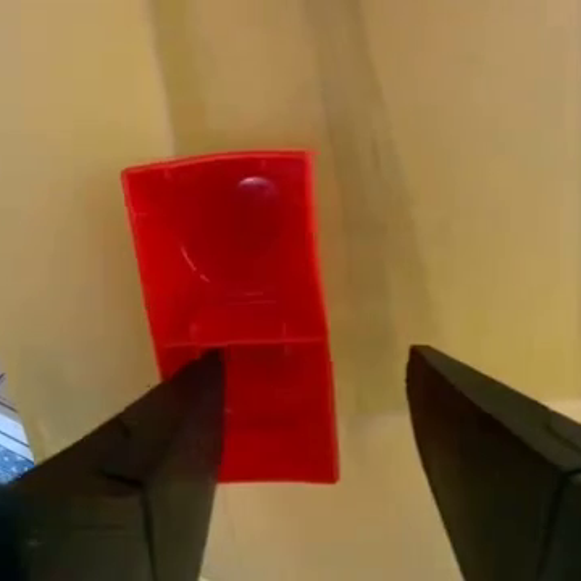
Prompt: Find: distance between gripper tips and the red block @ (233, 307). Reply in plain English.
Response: 28 mm from the fingertips.

